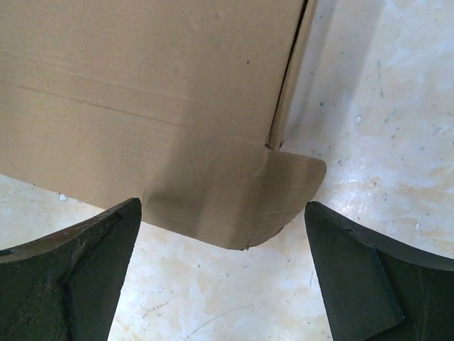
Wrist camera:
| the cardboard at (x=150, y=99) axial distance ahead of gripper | 4.5 centimeters |
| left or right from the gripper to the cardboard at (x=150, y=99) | left |
